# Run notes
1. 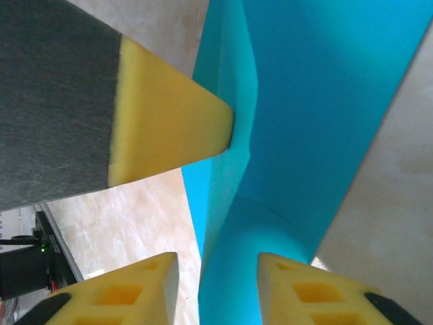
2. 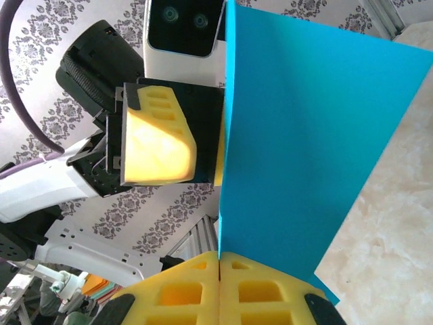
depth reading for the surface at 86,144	0.31 m
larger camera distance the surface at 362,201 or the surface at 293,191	the surface at 362,201
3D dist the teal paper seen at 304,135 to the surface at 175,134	0.05 m
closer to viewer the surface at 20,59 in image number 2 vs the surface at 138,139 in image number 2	the surface at 138,139 in image number 2
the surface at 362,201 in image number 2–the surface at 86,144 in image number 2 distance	0.42 m
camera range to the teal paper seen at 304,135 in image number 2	0.10 m
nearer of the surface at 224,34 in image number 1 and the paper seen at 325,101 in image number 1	the paper seen at 325,101 in image number 1
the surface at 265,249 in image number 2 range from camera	0.12 m
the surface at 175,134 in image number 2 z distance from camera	0.11 m
